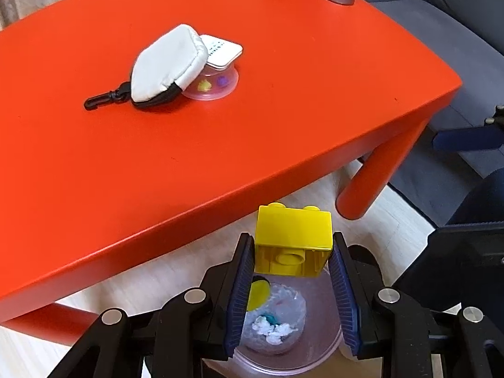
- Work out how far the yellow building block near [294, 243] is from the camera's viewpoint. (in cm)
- About 11.0 cm from the camera.
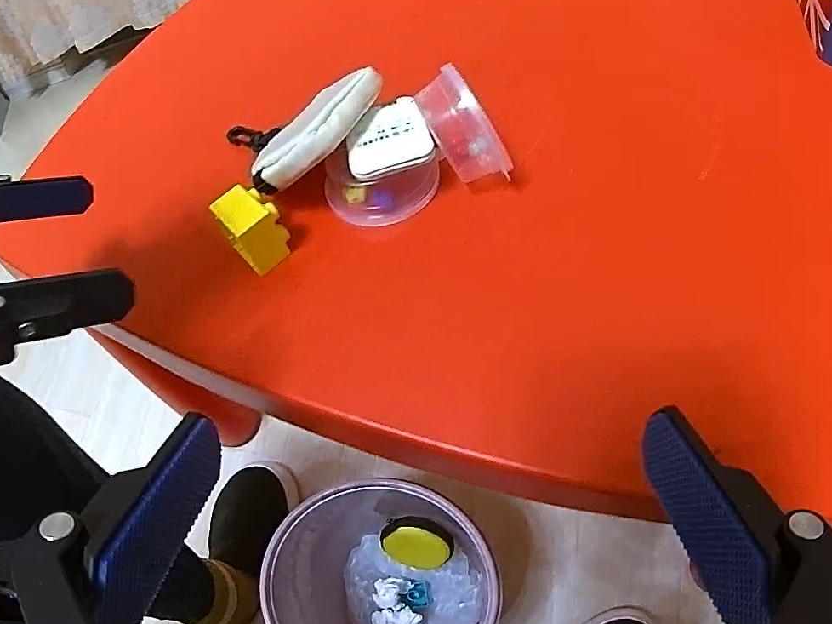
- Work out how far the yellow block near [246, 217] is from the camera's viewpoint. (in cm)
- About 23.0 cm from the camera.
